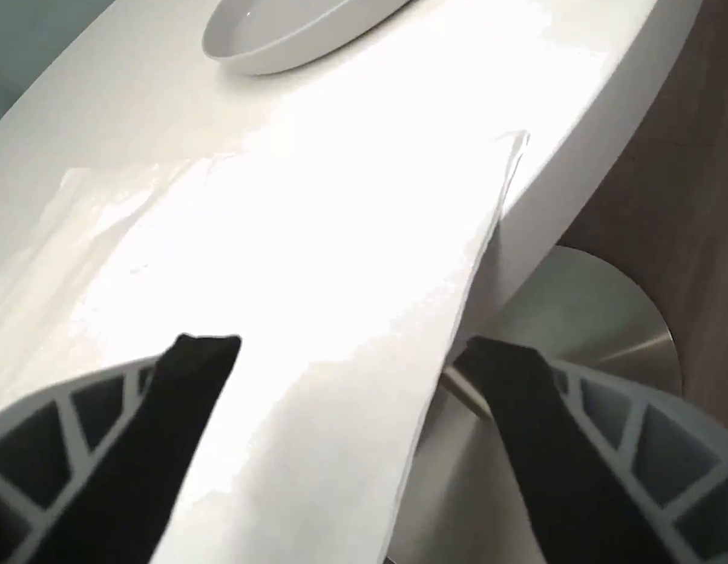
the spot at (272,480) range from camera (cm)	14.0
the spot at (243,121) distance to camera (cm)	26.4
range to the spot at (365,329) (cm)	14.9
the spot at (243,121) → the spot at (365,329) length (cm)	15.3
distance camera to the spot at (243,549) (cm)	13.4
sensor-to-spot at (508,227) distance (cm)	14.6
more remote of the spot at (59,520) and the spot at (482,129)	spot at (482,129)
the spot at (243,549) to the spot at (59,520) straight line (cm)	7.3
